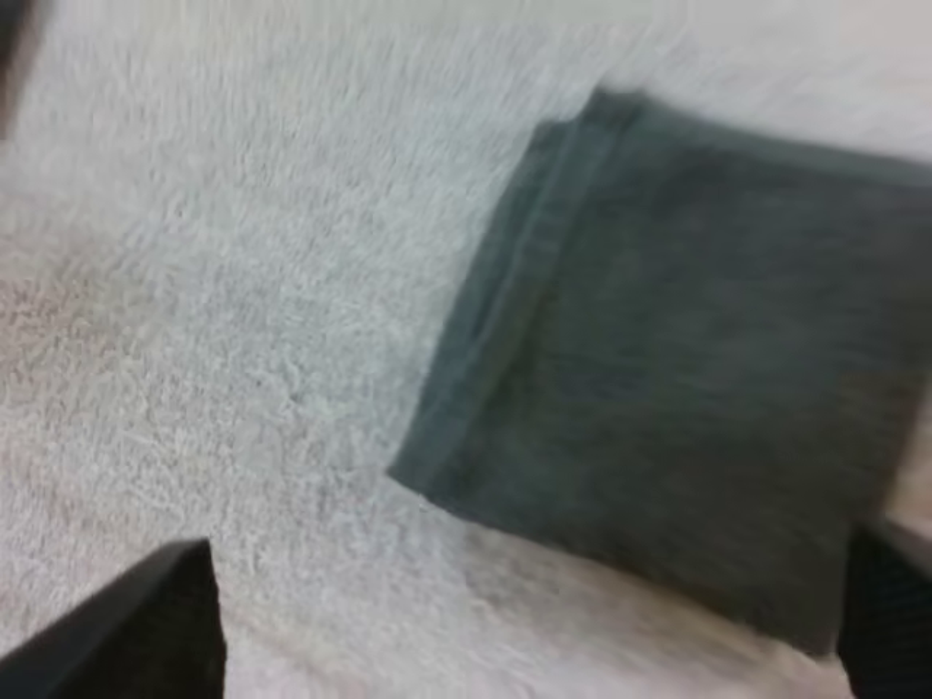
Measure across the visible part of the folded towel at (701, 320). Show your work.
Physical span ~ 14.5 cm
Endpoints: (608, 564), (772, 139)
Apparent span = sqrt((772 - 608)**2 + (564 - 139)**2) = 456 px
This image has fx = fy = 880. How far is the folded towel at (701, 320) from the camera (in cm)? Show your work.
Distance = focal length * physical span / apparent span = 880 * 14.5 / 456 = 28.0 cm
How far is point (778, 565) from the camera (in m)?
0.270
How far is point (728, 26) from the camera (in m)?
0.291
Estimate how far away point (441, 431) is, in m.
0.304
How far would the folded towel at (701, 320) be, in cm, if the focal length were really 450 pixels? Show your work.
Distance = focal length * physical span / apparent span = 450 * 14.5 / 456 = 14.3 cm
